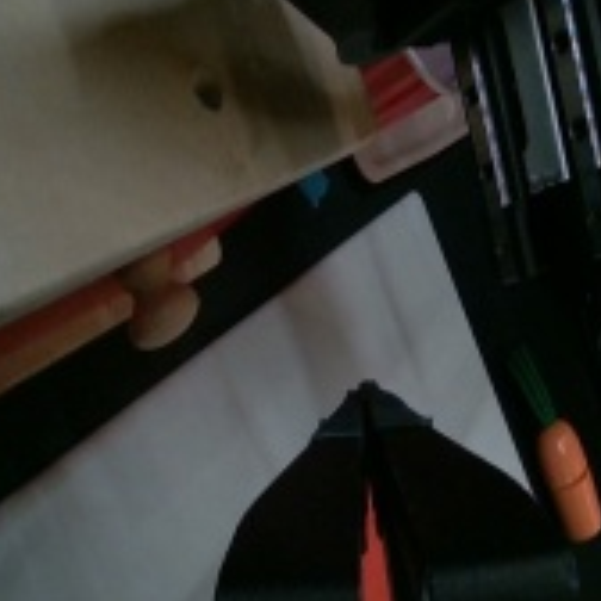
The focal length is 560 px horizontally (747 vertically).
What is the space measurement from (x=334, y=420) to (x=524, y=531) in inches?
2.07

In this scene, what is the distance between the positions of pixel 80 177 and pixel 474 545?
9.9 cm

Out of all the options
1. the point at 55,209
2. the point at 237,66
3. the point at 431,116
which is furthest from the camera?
the point at 431,116

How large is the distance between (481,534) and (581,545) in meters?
0.457

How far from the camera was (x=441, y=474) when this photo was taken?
3.73 inches

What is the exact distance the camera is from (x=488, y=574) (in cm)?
7.0

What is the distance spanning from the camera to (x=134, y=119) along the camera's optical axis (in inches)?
5.45

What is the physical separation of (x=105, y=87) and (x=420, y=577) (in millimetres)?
108

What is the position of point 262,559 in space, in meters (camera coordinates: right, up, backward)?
(-0.005, -0.027, -0.077)

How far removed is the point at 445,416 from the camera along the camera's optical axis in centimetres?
36.8

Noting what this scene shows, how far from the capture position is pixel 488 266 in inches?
18.33

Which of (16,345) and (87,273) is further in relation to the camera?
(16,345)

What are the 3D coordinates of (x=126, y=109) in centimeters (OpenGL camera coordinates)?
(-4.1, 3.4, -13.8)

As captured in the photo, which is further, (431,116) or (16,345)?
(431,116)

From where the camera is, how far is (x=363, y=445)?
0.114 m

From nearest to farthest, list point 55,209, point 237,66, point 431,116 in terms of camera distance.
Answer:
point 55,209 → point 237,66 → point 431,116

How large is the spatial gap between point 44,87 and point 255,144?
0.056 m

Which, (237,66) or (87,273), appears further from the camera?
(237,66)

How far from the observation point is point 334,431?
0.383 feet

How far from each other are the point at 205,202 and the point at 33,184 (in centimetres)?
4.0

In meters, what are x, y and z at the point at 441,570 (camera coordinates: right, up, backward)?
(0.020, -0.028, -0.075)

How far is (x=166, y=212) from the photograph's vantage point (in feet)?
0.453

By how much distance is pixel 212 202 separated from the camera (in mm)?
147
